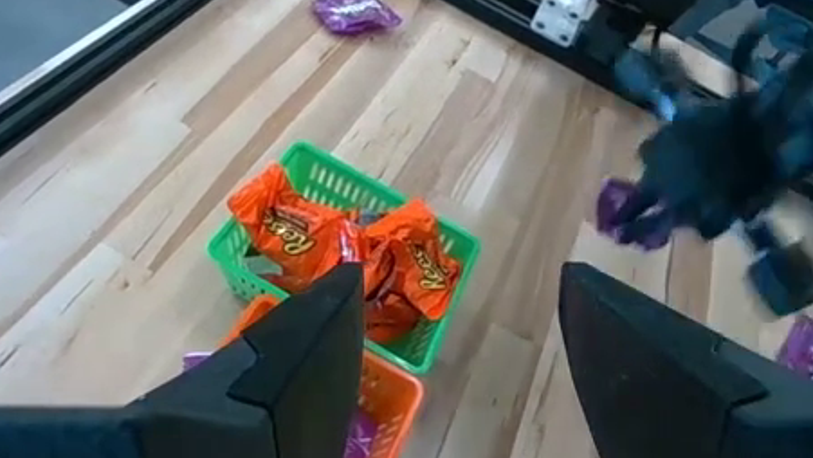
(1) Looking through the wrist camera, on which side of the gripper would you find the orange-red candy packet at pixel (x=301, y=231): left or right?
Solution: left
(2) In the camera view, does sliding the purple candy packet at pixel (x=658, y=238) away from the orange-red candy packet at pixel (x=301, y=231) mean moving it right or left?
Solution: right
